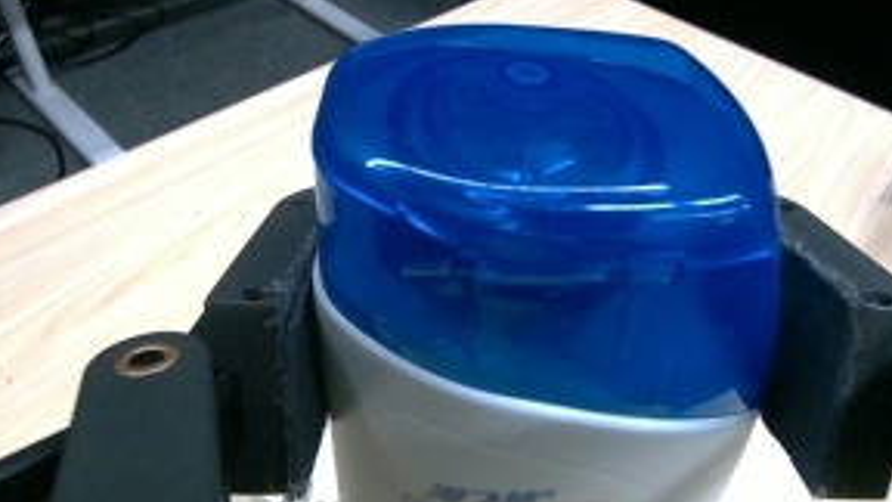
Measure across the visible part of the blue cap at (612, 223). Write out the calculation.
True span ≈ 4.9 cm
Opposite edges: (321, 201), (775, 236)
Span in the image = √((775 − 321)² + (236 − 201)²) = 455 px
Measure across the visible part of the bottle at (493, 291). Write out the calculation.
True span ≈ 5.2 cm
Opposite edges: (317, 291), (778, 291)
Span in the image = 778 − 317 = 461 px
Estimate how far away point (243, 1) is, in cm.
198.3
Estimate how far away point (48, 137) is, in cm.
147.3
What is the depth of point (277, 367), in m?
0.072
